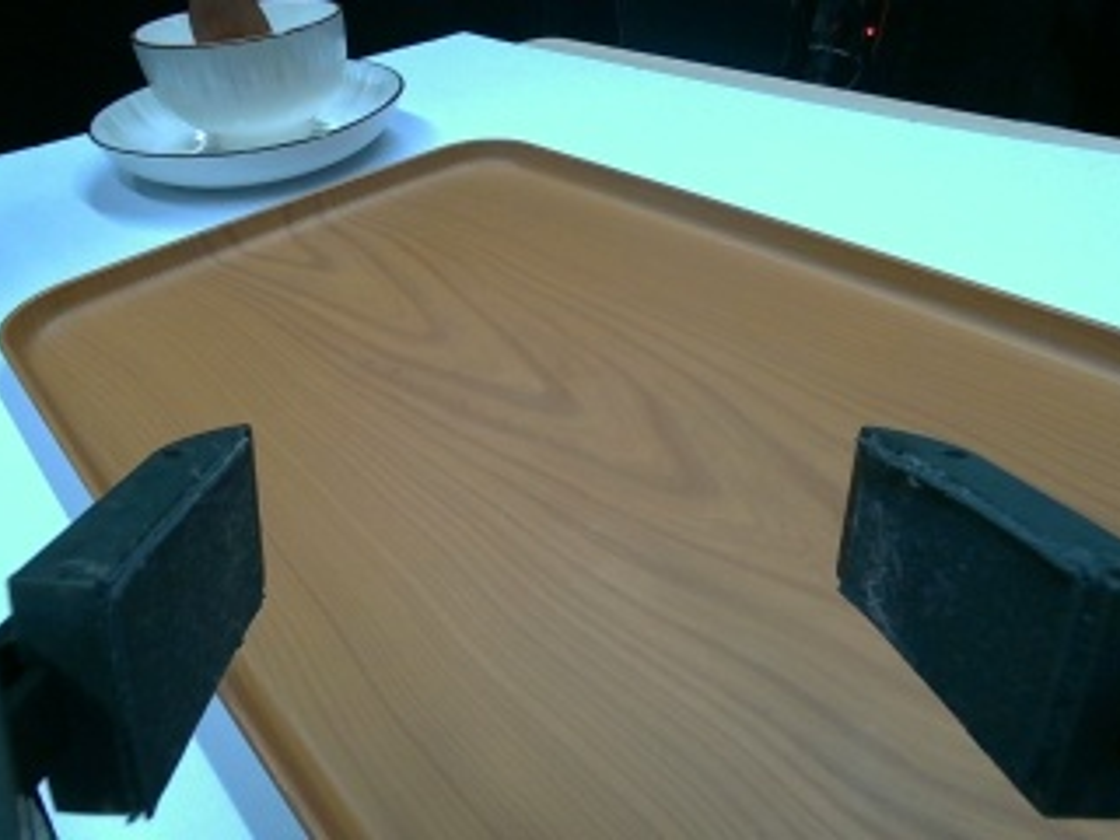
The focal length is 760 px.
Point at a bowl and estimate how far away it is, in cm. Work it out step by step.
Location: (246, 89)
Edges: (153, 87), (344, 63)
Span in the image = sqrt((344 - 153)^2 + (87 - 63)^2) = 193 px
Actual span ≈ 10.1 cm
Distance = focal length * actual span / span in the image = 760 * 10.1 / 193 = 39.8 cm
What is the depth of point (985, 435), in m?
0.215
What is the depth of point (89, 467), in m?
0.226
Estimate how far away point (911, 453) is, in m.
0.090
